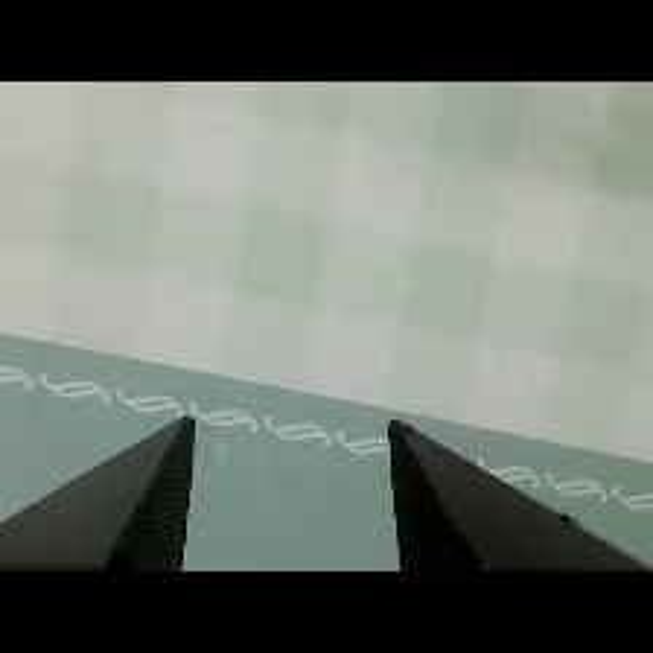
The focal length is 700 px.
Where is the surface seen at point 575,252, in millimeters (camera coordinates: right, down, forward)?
(126, -40, 326)

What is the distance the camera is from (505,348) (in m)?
0.329

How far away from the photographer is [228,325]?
0.319 m

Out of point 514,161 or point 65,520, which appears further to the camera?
point 514,161

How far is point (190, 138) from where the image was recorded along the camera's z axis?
31.2 centimetres

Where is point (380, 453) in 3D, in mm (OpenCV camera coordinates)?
(36, 54, 328)

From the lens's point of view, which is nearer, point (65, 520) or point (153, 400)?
point (65, 520)

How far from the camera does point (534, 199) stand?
1.058ft

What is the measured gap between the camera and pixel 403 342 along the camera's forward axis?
32.6 centimetres

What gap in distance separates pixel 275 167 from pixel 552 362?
6.23 inches

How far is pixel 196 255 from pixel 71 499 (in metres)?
0.239

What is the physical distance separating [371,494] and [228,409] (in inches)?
3.06

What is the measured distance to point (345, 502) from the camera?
1.079 ft

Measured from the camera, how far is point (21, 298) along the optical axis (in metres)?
0.313

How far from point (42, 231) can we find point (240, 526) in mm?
161

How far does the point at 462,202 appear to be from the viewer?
1.053 feet

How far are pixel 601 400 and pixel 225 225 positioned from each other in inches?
7.70

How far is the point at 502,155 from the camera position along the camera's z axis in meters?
0.319

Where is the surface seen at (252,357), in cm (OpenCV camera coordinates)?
(-2.4, 0.9, 32.1)

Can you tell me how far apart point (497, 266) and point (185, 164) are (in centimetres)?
15.0
